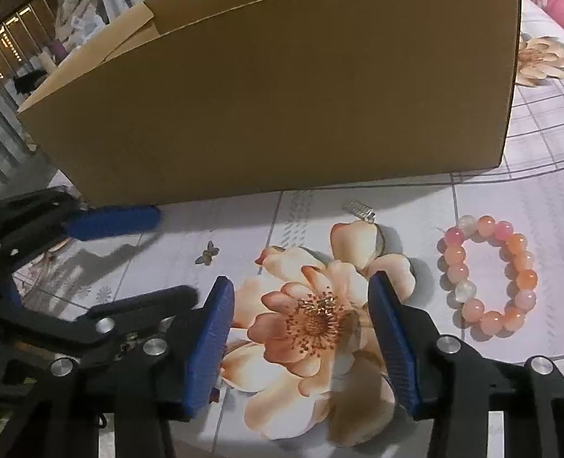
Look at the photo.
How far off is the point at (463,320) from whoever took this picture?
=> Estimated at 12.2 centimetres.
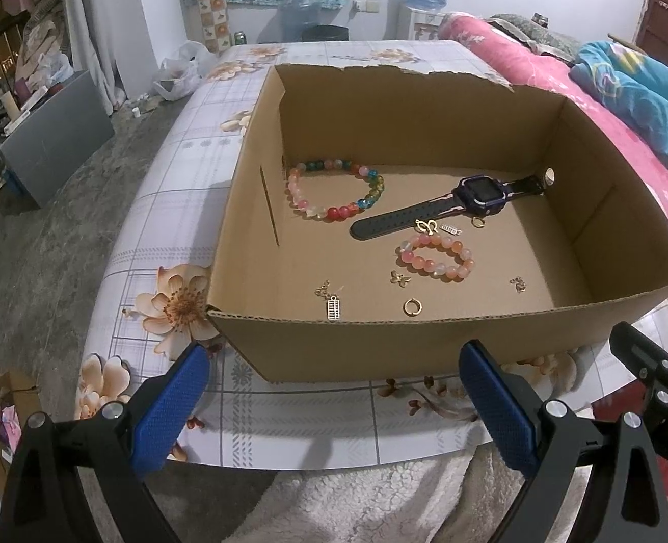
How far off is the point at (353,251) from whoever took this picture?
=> Estimated at 25.0 centimetres.
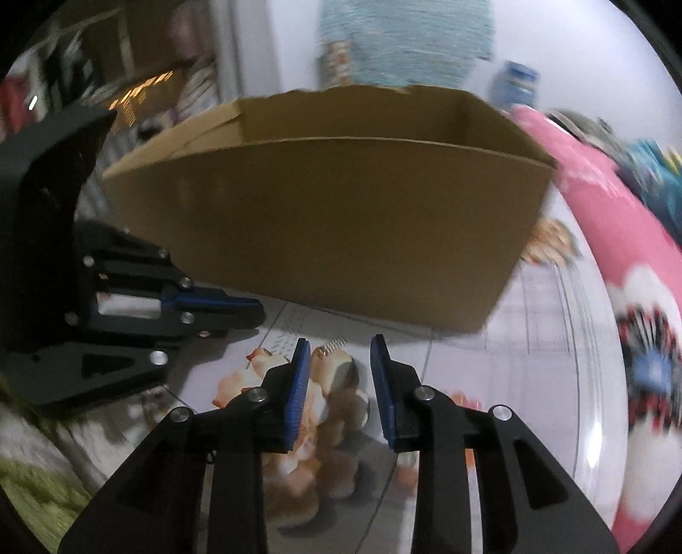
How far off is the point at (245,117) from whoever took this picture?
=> Estimated at 28.5 centimetres.
